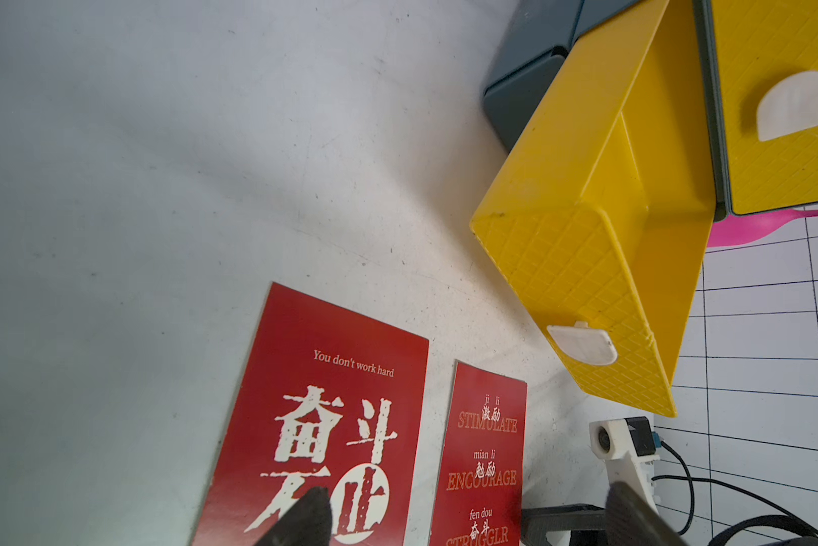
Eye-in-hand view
Am I supposed to move up or down in my camera frame to point at the yellow drawer located at column 579, row 251? Answer: Up.
Camera view: the yellow drawer located at column 579, row 251 left or right of the gripper? Answer: Right.
Please say distance from gripper finger tip until the STIMULATE postcard located at column 483, row 473. Answer in centimeters. Round it. Answer: 17 cm.
find the forward offset of the yellow drawer located at column 579, row 251 from the fingertips along the gripper's pointing direction
Answer in centimeters. Round it. Answer: 8 cm.
